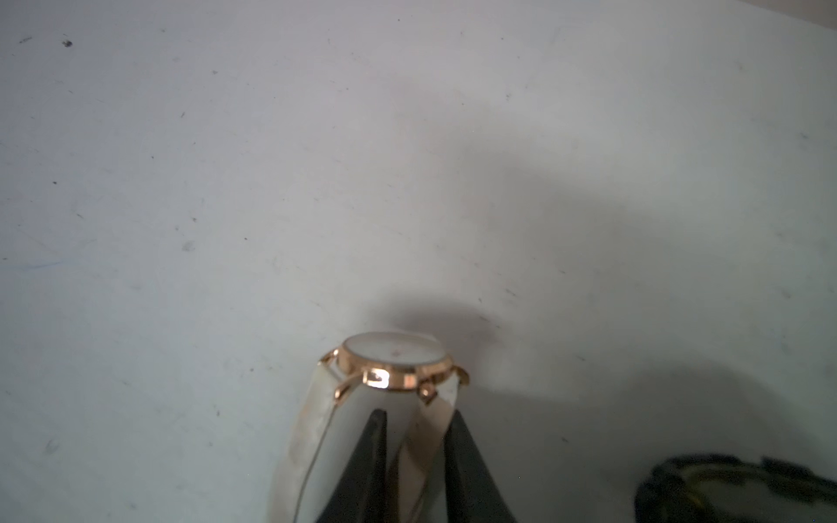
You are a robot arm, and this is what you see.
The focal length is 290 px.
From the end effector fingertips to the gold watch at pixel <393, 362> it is 1 in.
